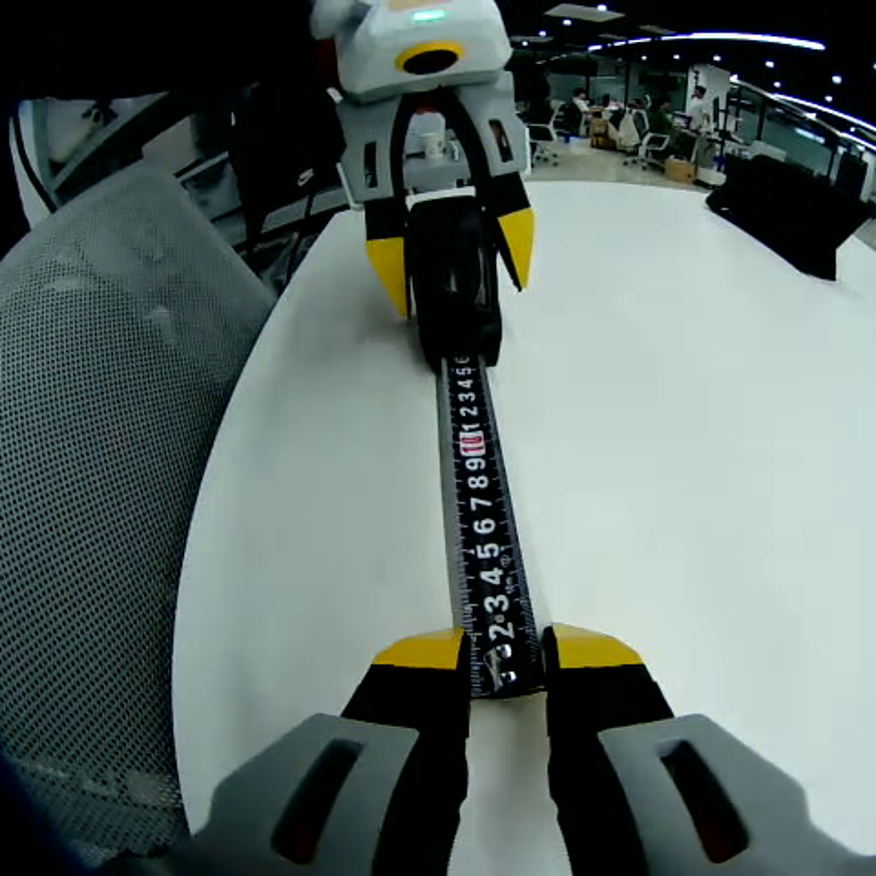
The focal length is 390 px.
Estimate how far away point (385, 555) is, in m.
0.147
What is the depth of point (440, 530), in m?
0.154
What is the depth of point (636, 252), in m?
0.315
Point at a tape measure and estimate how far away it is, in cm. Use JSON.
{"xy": [495, 612], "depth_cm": 12.2}
